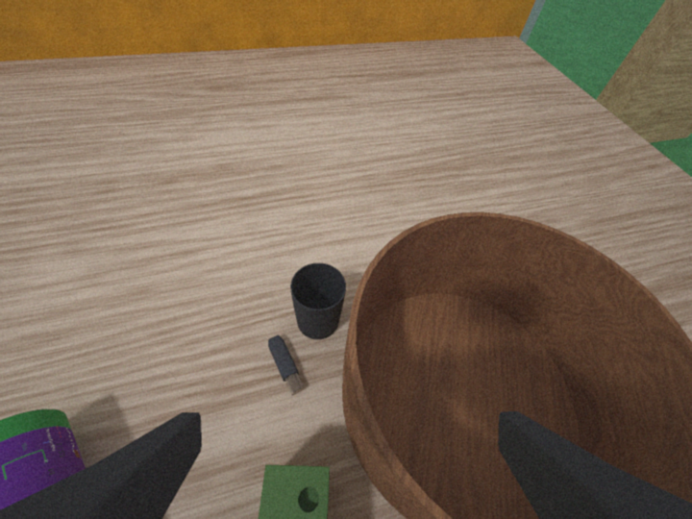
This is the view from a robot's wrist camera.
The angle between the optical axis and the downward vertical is 36°.
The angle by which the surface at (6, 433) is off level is 26°.
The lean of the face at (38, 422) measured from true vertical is 34°.
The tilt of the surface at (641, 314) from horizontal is 90°.
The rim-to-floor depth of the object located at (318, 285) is 61 millimetres.
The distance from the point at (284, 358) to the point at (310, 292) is 69 millimetres.
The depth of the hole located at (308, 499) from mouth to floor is 10 millimetres.
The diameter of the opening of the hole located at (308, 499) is 12 millimetres.
